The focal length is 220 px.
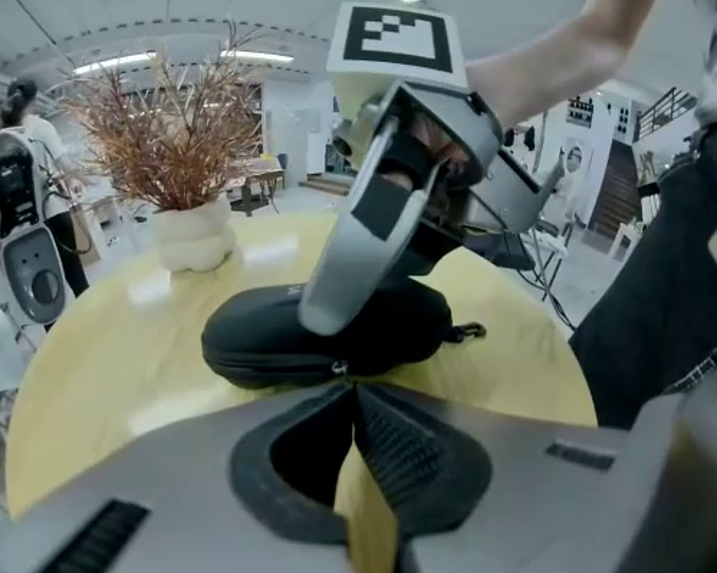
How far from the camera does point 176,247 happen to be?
198mm

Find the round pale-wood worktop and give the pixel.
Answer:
(105, 385)

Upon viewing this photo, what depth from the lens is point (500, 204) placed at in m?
0.105

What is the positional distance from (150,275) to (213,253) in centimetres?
10.4

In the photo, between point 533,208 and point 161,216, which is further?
point 161,216

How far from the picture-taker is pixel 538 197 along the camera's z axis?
0.103 meters

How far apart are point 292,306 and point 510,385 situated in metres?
0.167

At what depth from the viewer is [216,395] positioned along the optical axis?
11.9 cm

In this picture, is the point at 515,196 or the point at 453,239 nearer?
the point at 515,196

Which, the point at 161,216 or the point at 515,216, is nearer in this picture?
the point at 515,216

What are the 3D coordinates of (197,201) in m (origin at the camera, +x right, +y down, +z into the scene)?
(-0.170, -0.089, 0.186)

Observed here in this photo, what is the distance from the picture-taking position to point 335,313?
0.313 ft

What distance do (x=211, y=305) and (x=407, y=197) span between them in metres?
0.202

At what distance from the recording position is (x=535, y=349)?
166mm

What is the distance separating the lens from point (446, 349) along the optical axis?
0.169m

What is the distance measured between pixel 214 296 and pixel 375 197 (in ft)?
0.655

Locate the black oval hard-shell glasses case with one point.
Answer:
(249, 336)

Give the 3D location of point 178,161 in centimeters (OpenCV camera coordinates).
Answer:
(-16.6, -11.5, 14.6)

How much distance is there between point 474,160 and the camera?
0.080 meters
